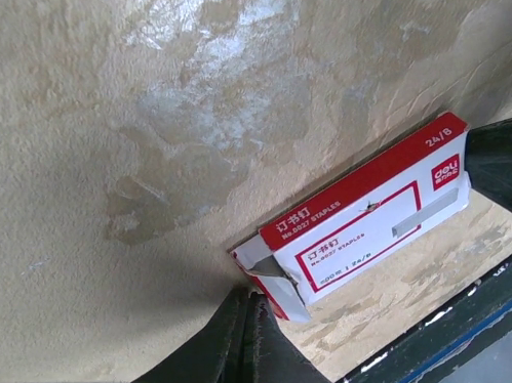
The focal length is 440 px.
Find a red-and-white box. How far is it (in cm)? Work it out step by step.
Position in the image: (402, 193)
Endpoints: (263, 289), (465, 144)
Apparent span = sqrt((465 - 263)^2 + (289 - 144)^2) = 249 px
True span: about 7.5 cm
Distance = focal length * true span / apparent span = 440 * 7.5 / 249 = 13.3 cm
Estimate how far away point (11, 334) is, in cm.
11.3
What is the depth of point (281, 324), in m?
0.178
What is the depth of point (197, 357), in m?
0.089
